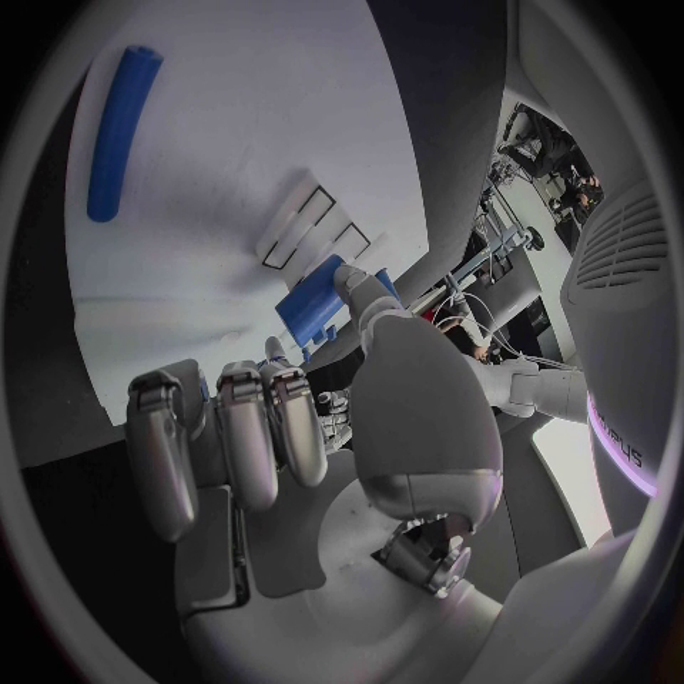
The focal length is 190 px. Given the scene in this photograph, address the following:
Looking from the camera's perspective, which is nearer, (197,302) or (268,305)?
(197,302)

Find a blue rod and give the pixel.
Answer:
(117,131)

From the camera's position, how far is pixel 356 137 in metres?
0.085

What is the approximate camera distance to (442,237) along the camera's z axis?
0.932 feet

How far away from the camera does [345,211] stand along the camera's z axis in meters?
0.131

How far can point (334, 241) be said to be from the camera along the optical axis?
0.436ft

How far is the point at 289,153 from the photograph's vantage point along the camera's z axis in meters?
0.076

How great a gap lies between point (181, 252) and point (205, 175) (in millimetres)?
39

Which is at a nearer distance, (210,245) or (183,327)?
(210,245)

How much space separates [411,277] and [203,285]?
367mm

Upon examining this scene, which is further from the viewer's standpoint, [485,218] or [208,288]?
[485,218]

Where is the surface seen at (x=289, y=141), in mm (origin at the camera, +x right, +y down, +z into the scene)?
(-23, -77, 71)

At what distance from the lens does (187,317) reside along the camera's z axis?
0.120 m

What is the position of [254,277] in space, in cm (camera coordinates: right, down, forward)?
(-6.4, -4.0, 13.6)

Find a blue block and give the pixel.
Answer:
(314, 305)

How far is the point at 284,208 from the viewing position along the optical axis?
0.101 metres

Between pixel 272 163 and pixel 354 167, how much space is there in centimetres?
5.3

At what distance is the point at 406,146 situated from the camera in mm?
103

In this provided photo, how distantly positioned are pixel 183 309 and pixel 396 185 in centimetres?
18.3
